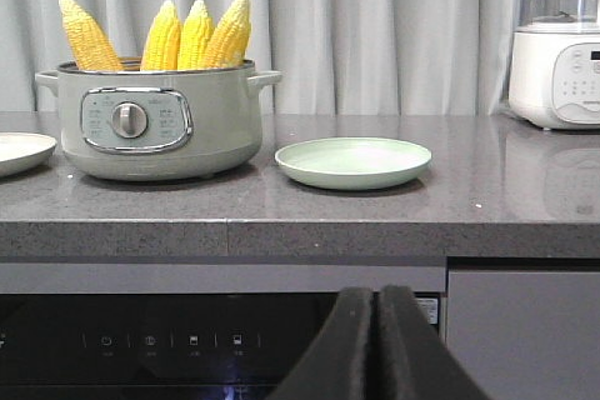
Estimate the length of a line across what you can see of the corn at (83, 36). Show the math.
Physical size ≈ 4.1 cm
Opposite edges: (70, 43), (100, 28)
Apparent size = √((100 − 70)² + (43 − 28)²) = 34 px
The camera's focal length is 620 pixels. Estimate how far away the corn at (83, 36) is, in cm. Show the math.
Distance from the camera = focal length × physical size ÷ apparent size = 620 × 4.1 ÷ 34 = 74.8 cm
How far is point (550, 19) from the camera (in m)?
1.098
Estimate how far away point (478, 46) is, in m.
1.217
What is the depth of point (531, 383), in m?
0.687
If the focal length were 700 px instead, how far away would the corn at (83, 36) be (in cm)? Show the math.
Distance from the camera = focal length × physical size ÷ apparent size = 700 × 4.1 ÷ 34 = 84.4 cm
